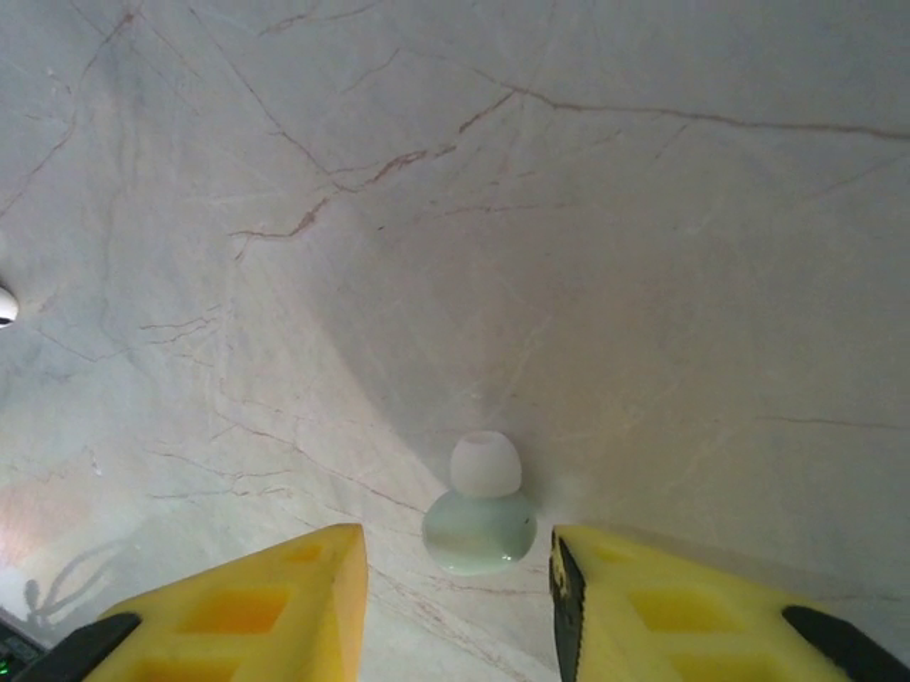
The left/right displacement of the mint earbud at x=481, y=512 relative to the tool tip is 0.4 centimetres right.
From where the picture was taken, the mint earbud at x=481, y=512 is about 9.2 centimetres away.
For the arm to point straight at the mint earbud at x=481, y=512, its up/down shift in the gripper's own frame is 0.7 centimetres up.
